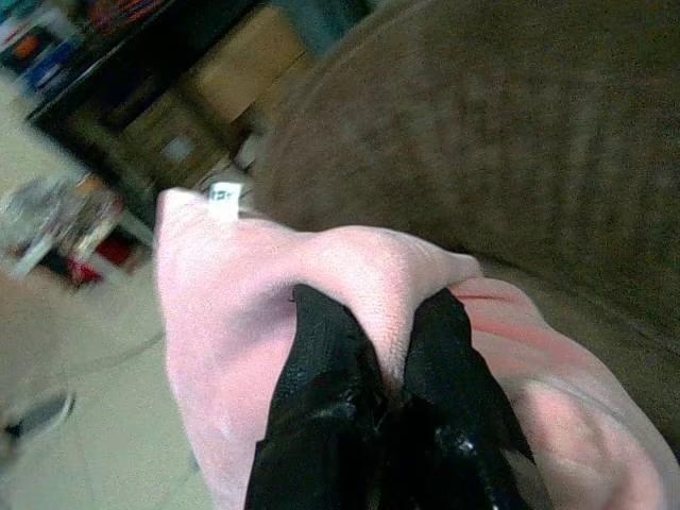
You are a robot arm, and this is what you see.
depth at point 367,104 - 54.3 cm
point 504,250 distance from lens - 57.1 cm
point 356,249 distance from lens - 8.2 cm
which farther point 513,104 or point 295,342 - point 513,104
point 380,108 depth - 53.9 cm
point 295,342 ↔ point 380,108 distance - 51.0 cm
